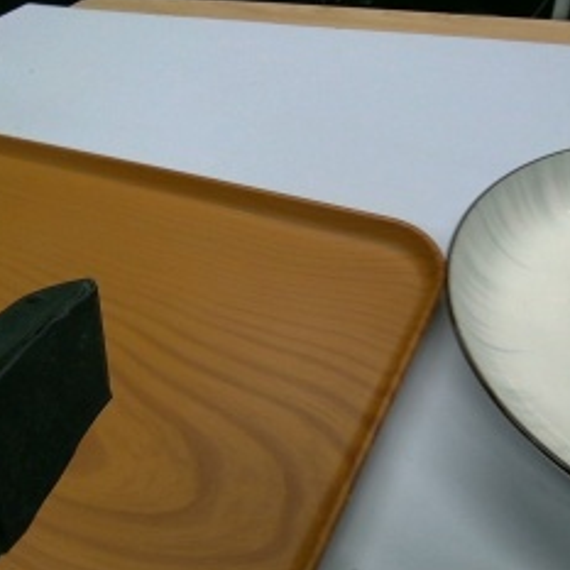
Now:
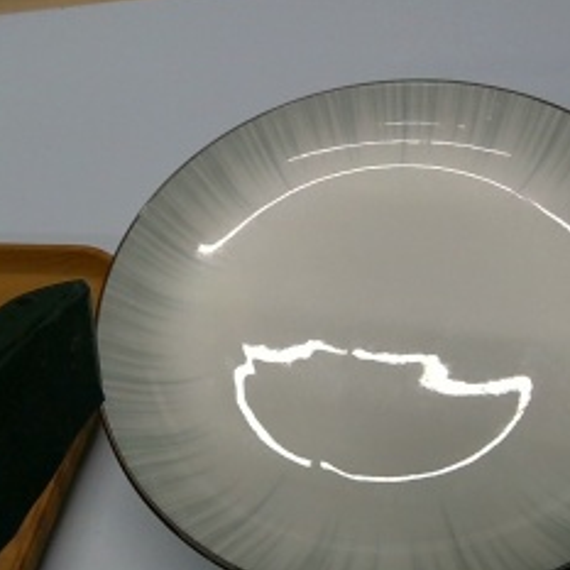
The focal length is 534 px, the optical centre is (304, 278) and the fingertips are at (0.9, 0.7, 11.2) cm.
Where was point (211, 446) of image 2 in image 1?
[544, 408]
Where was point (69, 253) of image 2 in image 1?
[381, 222]
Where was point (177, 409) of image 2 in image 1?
[501, 371]
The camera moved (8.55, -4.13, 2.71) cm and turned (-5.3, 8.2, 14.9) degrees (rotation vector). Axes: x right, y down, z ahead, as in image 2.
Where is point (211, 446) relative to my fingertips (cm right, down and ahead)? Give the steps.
Same point in image 1: (544, 408)
Lens distortion: small
Without the rotation = (544, 408) rotated by (5.3, -8.2, -14.9) degrees = (473, 300)
Shift in x = 473 - 211 = 262 px
Pixels from centre = 473 - 304 = 169 px
Depth = (focal length * move right - pixels from centre * move ahead) / shift = (534 * 8.55 - 169 * 2.71) / 262 = (4565.7 - 457.99) / 262 = 4107.71 / 262 = 15.7 cm
Right of the camera = (x - centre x) * depth / focal length = (211 - 304) * 15.7 / 534 = -2.7 cm
Down from the camera = (y - centre y) * depth / focal length = (446 - 278) * 15.7 / 534 = 4.9 cm
Offset = (right, down, depth) - fingertips = (-2.7, 4.9, 15.7) - (0.9, 0.7, 11.2) = (-3.6, 4.2, 4.5) cm
Would closing now pinch that exact spot? no
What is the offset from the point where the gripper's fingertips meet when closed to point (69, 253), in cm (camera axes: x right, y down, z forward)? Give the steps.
Same point in image 1: (381, 222)
Lens distortion: small
Without the rotation = (381, 222) rotated by (5.3, -8.2, -14.9) degrees = (282, 164)
Shift in x = 282 - 69 = 213 px
Pixels from centre = 282 - 304 = -22 px
Depth = (focal length * move right - pixels from centre * move ahead) / shift = (534 * 8.55 - (-22) * 2.71) / 213 = (4565.7 - (-59.62)) / 213 = 4625.32 / 213 = 21.7 cm
Right of the camera = (x - centre x) * depth / focal length = (69 - 304) * 21.7 / 534 = -9.5 cm
Down from the camera = (y - centre y) * depth / focal length = (253 - 278) * 21.7 / 534 = -1.0 cm
Offset = (right, down, depth) - fingertips = (-9.5, -1.0, 21.7) - (0.9, 0.7, 11.2) = (-10.4, -1.7, 10.5) cm
Would closing now pinch that exact spot? no
